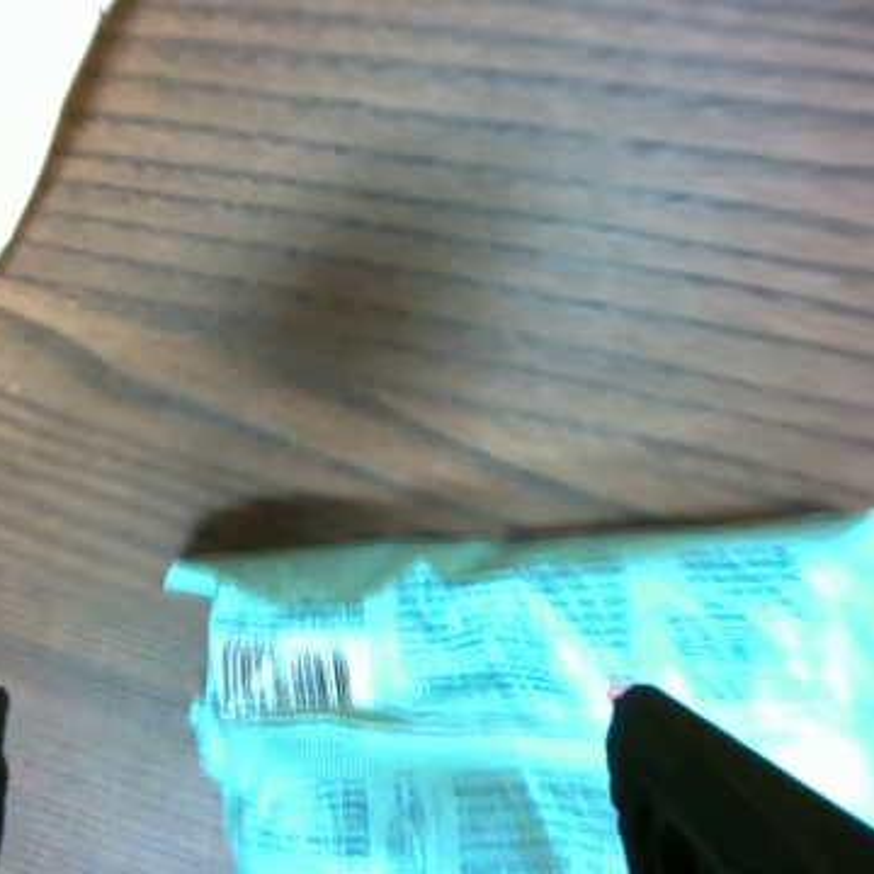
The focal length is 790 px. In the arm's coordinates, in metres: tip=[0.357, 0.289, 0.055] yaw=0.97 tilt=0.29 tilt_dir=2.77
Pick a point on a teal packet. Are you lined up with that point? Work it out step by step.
Teal packet: pixel (423, 663)
Spot straight below the gripper: (344, 604)
Offset right in the picture ≈ 0.014 m
Offset up in the picture ≈ -0.010 m
Picture right, in the arm's axes = (cos(yaw), sin(yaw)) = (cos(0.97), sin(0.97)) = (0.565, 0.825)
Picture up, in the arm's axes = (-sin(yaw), cos(yaw)) = (-0.825, 0.565)
Move = offset right * picture right + offset up * picture up = 0.014 * (0.565, 0.825) + (-0.010) * (-0.825, 0.565) = (0.016, 0.006) m
Goal = tip + move = (0.357, 0.289) + (0.016, 0.006) = (0.373, 0.295) m
Length of the move = sqrt(0.016^2 + 0.006^2) = 0.017 m
Lined up (within 0.02 m)? 0.017 < 0.02, so yes
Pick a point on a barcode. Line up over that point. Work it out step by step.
Barcode: pixel (277, 678)
Spot straight below the gripper: (344, 604)
Offset right in the picture ≈ -0.011 m
Offset up in the picture ≈ -0.014 m
Picture right, in the arm's axes = (cos(yaw), sin(yaw)) = (cos(0.97), sin(0.97)) = (0.565, 0.825)
Picture up, in the arm's axes = (-sin(yaw), cos(yaw)) = (-0.825, 0.565)
Move = offset right * picture right + offset up * picture up = -0.011 * (0.565, 0.825) + (-0.014) * (-0.825, 0.565) = (0.005, -0.017) m
Goal = tip + move = (0.357, 0.289) + (0.005, -0.017) = (0.362, 0.272) m
Length of the move = sqrt(0.005^2 + (-0.017)^2) = 0.018 m
Lined up already (within 0.02 m)? 0.018 < 0.02, so yes
